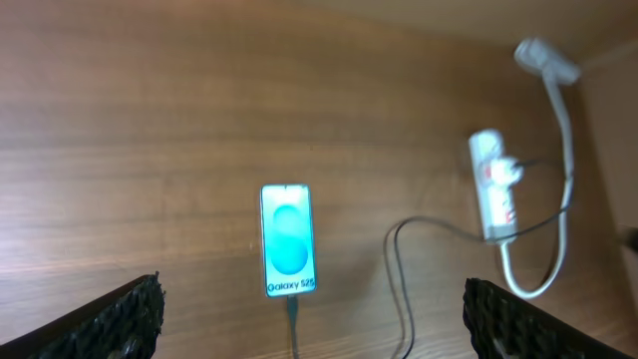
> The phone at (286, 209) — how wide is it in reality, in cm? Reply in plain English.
That'd be about 7.1 centimetres.
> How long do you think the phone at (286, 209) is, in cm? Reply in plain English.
About 14.7 centimetres.
